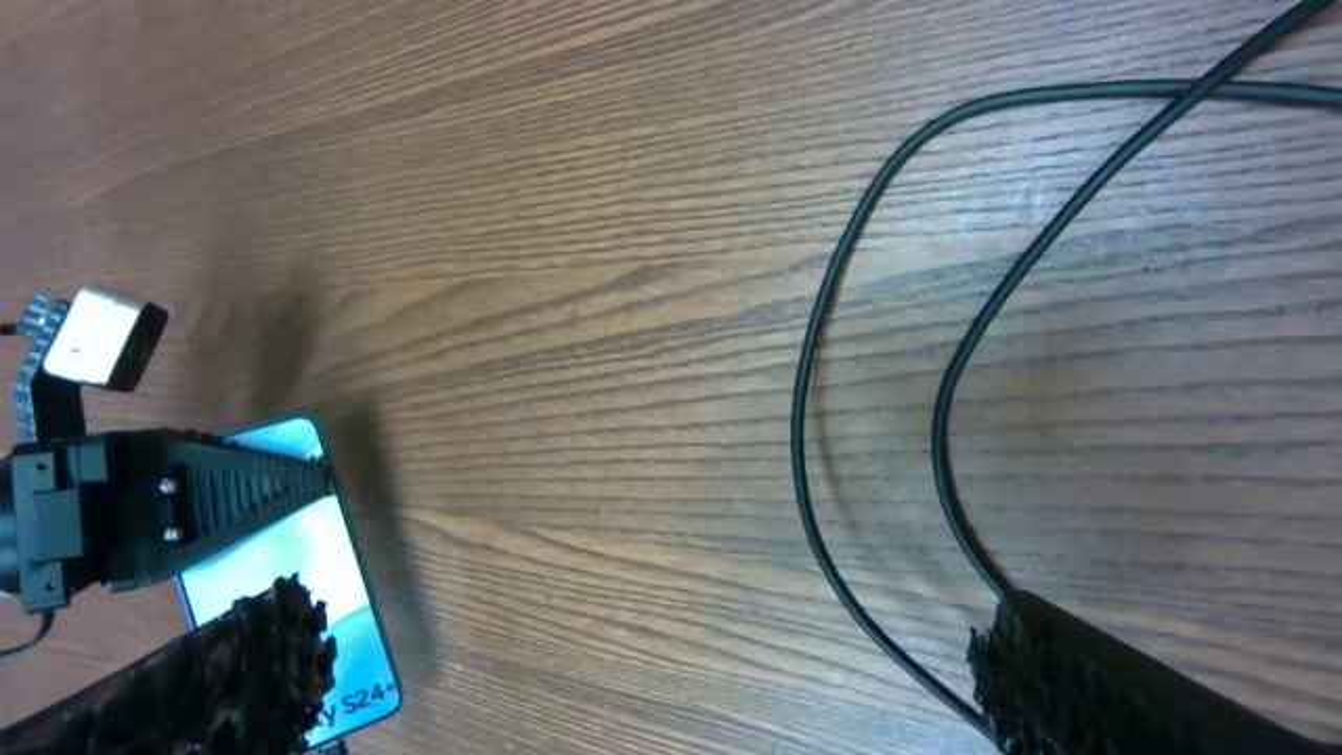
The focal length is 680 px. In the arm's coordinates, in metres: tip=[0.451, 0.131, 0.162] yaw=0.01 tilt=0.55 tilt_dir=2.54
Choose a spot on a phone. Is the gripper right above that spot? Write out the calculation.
Phone: at (305, 544)
Where the gripper would land: (876, 421)
Error right in the image ≈ -0.250 m
Error up in the image ≈ -0.074 m
Image right, in the arm's axes = (cos(yaw), sin(yaw)) = (cos(0.01), sin(0.01)) = (1.000, 0.010)
Image up, in the arm's axes = (-sin(yaw), cos(yaw)) = (-0.010, 1.000)
Move = error right × image right + error up × image up = -0.250 × (1.000, 0.010) + (-0.074) × (-0.010, 1.000) = (-0.249, -0.076) m
New position = tip + move = (0.451, 0.131) + (-0.249, -0.076) = (0.202, 0.055) m
Distance to move = √((-0.249)² + (-0.076)²) = 0.260 m
Lined up (within 0.02 m)? 0.260 ≥ 0.02, so no
